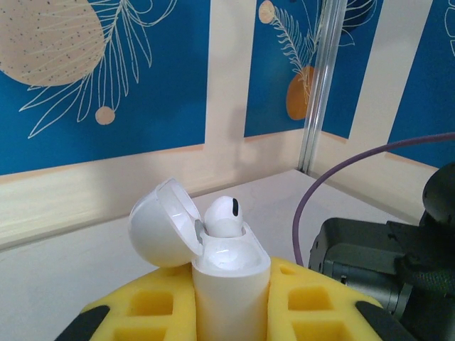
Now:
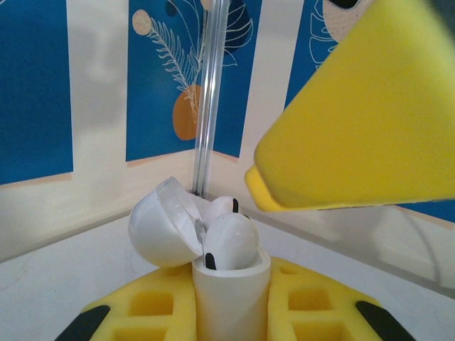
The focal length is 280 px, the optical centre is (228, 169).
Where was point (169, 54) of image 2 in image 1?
[288, 38]
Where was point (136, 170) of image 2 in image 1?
[251, 146]
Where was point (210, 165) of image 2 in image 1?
[317, 145]
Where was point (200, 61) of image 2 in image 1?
[316, 43]
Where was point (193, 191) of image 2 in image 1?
[298, 168]
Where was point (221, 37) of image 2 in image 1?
[340, 16]
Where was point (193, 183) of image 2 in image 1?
[299, 161]
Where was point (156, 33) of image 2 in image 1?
[277, 19]
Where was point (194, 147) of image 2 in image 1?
[303, 127]
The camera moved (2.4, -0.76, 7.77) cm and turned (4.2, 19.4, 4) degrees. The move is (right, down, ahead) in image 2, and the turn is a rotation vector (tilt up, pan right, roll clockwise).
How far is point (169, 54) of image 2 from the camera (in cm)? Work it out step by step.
Match in image 1: (288, 38)
Lens distortion: small
Without the rotation = (288, 38) rotated by (-4.2, -19.4, -4) degrees = (184, 63)
Shift in x = 184 - 169 = 15 px
Pixels from centre = 184 - 228 = -44 px
Depth = (focal length · move right - pixels from centre · move ahead) / shift = (280 · 2.4 - (-44) · 7.77) / 15 = (672 - (-341.88)) / 15 = 1013.88 / 15 = 67.6 cm
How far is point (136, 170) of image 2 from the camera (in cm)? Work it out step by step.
Match in image 1: (251, 146)
Lens distortion: small
Without the rotation = (251, 146) rotated by (-4.2, -19.4, -4) degrees = (154, 168)
Shift in x = 154 - 136 = 18 px
Pixels from centre = 154 - 228 = -74 px
Depth = (focal length · move right - pixels from centre · move ahead) / shift = (280 · 2.4 - (-74) · 7.77) / 18 = (672 - (-574.98)) / 18 = 1246.98 / 18 = 69.3 cm
